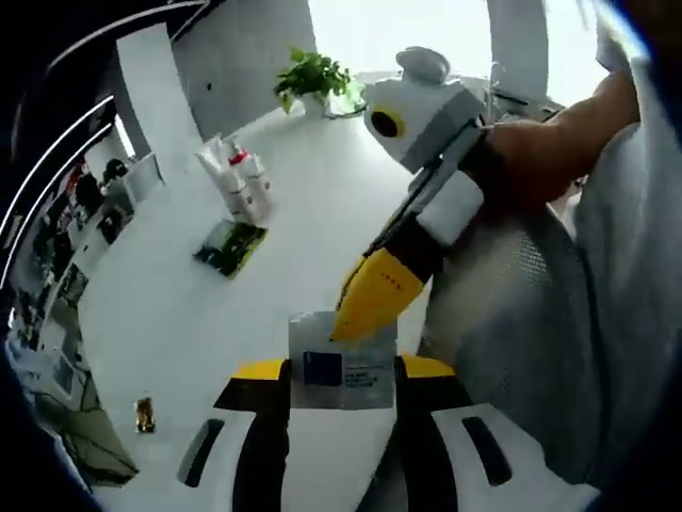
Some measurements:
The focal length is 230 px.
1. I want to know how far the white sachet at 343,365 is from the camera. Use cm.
The white sachet at 343,365 sits about 11.2 cm away.
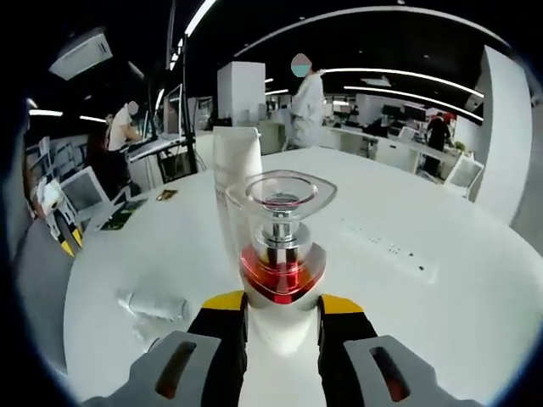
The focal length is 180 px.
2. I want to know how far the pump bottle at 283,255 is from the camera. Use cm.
The pump bottle at 283,255 sits about 7.7 cm away.
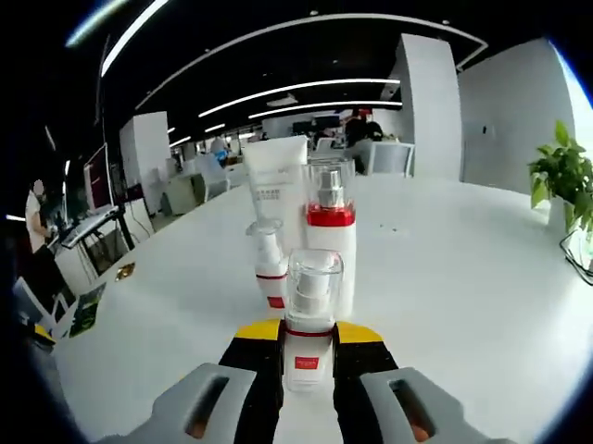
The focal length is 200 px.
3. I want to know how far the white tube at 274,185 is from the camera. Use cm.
The white tube at 274,185 sits about 15.3 cm away.
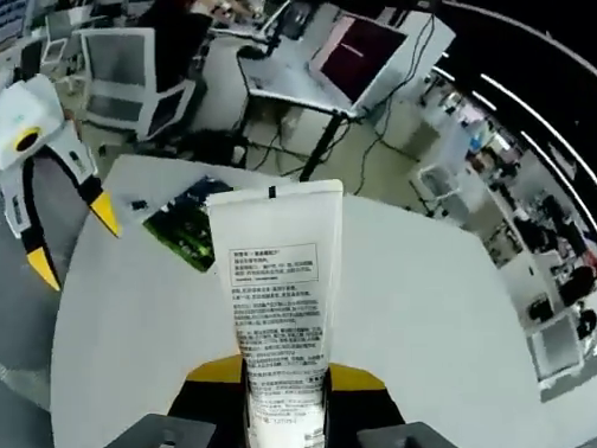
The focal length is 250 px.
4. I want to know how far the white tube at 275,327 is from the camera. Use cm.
The white tube at 275,327 sits about 8.6 cm away.
